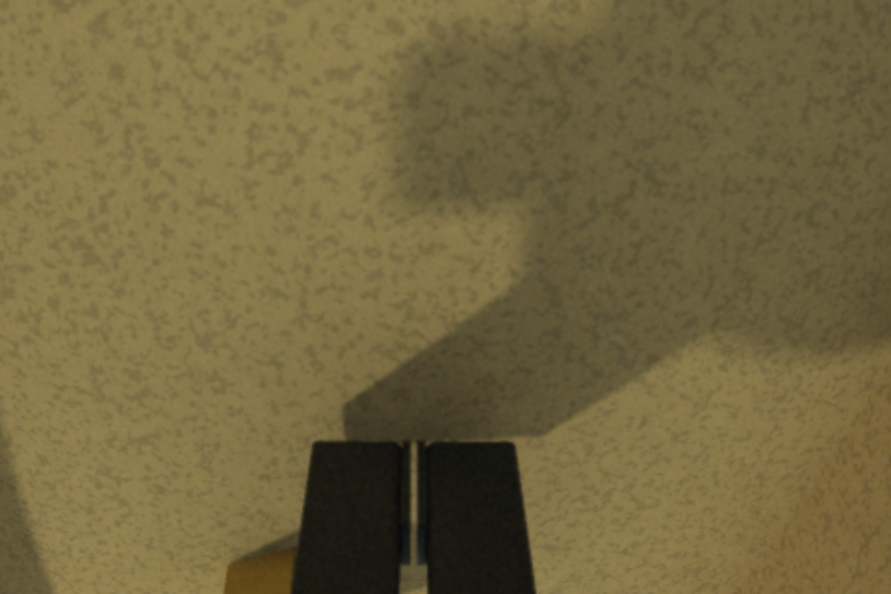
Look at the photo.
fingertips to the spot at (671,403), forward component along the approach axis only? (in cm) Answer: 0.6
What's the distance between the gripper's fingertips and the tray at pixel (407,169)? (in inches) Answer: 1.8
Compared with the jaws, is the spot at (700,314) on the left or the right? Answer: right
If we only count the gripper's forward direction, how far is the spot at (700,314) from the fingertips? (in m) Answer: 0.005
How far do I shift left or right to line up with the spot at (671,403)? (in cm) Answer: right: 4.0
